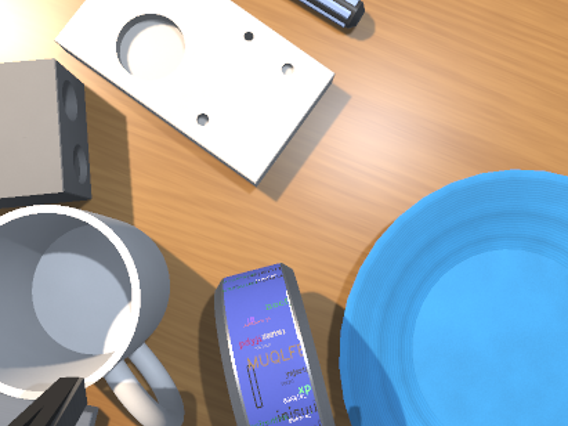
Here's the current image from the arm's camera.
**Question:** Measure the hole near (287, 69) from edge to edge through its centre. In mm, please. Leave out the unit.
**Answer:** 6

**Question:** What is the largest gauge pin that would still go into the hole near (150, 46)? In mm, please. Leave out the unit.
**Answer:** 35

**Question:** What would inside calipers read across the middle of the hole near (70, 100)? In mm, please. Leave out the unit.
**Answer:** 20

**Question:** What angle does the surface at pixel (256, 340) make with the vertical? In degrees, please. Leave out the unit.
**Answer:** 64

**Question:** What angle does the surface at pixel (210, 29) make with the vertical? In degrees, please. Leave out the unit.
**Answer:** 90

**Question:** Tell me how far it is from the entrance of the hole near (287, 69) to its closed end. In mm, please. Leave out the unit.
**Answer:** 3

